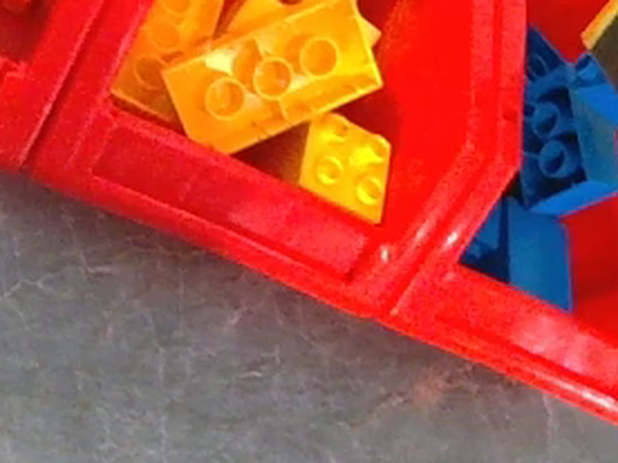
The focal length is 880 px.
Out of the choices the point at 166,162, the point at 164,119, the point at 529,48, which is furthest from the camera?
the point at 529,48

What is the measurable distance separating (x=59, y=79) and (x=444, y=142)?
4.64 inches

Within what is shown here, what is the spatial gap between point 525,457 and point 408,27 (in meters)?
0.17

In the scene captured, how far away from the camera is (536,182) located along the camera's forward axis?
1.125ft

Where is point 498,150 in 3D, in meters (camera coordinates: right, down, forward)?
(0.056, -0.024, 0.268)

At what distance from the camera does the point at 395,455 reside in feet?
1.01

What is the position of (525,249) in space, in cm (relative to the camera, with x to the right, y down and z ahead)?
(7.9, 0.7, 33.1)

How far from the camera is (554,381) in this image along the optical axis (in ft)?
1.04

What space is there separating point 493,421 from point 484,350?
2.00 inches

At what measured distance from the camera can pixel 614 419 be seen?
1.099 feet

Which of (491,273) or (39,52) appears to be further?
(491,273)

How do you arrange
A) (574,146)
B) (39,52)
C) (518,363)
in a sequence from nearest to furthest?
1. (39,52)
2. (518,363)
3. (574,146)

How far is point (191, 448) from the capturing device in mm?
267

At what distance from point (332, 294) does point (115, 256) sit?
7.0cm

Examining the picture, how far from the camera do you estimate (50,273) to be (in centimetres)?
26.2

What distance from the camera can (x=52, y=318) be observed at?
0.844 feet

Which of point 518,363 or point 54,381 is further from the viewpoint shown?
point 518,363

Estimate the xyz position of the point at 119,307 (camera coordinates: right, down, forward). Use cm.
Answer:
(-5.9, 2.4, 27.1)

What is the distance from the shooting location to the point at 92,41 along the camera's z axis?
224 mm

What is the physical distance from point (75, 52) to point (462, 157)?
0.12 metres

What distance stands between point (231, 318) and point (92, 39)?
108 millimetres

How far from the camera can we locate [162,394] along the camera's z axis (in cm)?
26.8

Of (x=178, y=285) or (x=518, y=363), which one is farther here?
(x=518, y=363)
